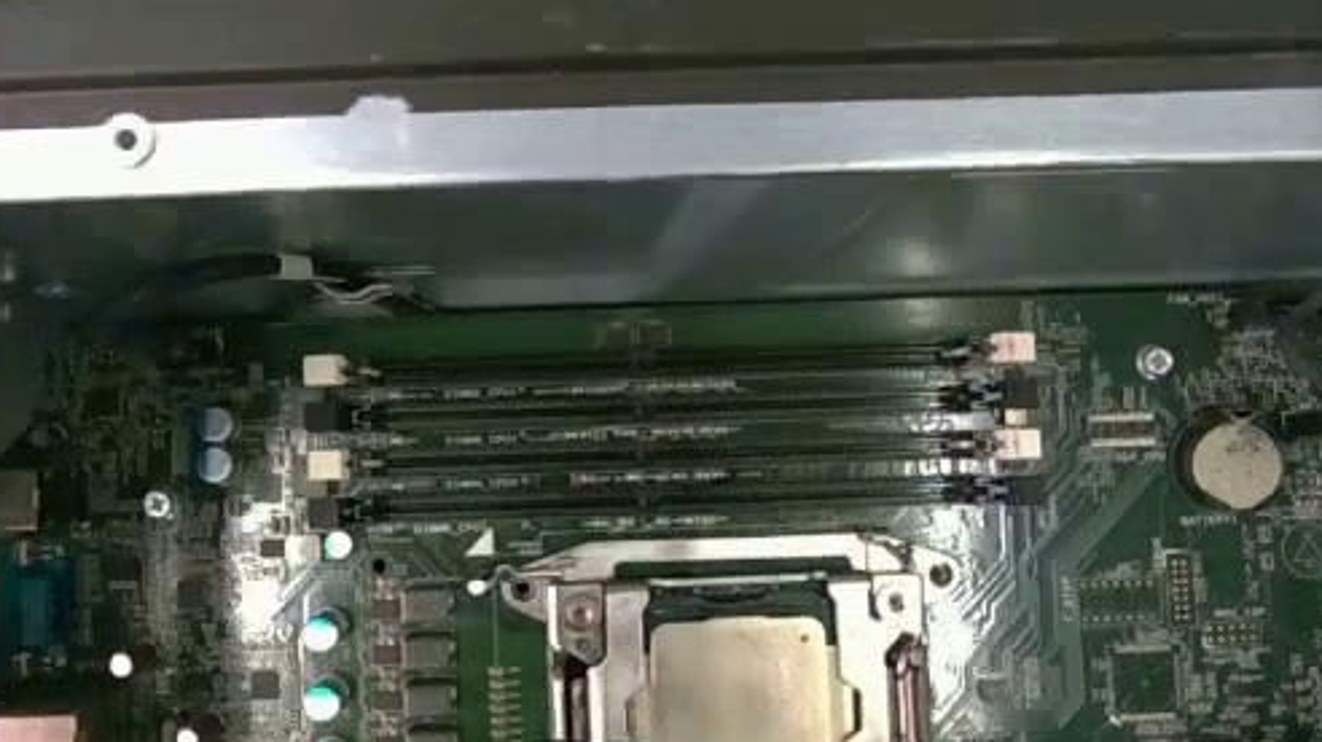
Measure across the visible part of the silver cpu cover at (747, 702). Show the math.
True size: about 8.2 cm
Edges: (553, 719), (925, 688)
Apparent size = sqrt((925 - 553)^2 + (719 - 688)^2) = 373 px
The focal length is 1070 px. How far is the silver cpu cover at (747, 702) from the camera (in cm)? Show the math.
Depth = focal length * true size / apparent size = 1070 * 8.2 / 373 = 23.5 cm
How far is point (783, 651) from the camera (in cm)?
23.0
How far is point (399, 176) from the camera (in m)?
0.10
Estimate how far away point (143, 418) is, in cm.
24.4
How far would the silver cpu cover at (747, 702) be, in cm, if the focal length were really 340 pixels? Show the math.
Depth = focal length * true size / apparent size = 340 * 8.2 / 373 = 7.5 cm
